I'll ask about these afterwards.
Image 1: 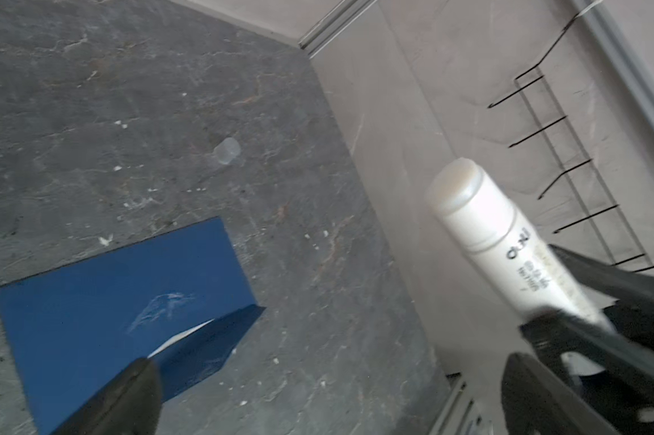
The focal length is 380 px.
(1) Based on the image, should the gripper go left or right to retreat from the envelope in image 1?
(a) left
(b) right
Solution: b
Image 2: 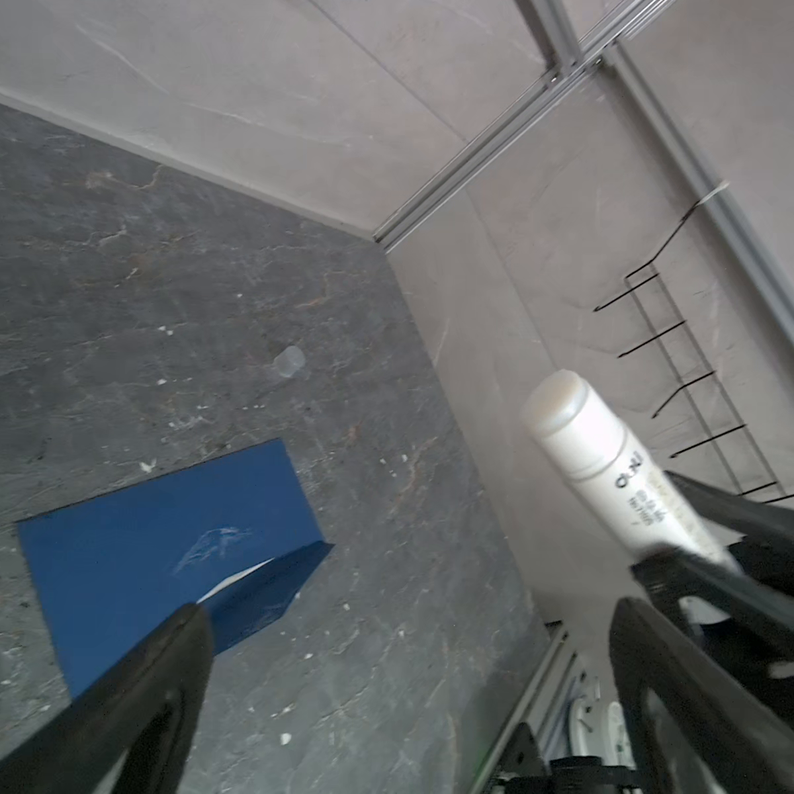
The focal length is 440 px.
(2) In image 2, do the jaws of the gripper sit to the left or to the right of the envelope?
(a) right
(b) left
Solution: a
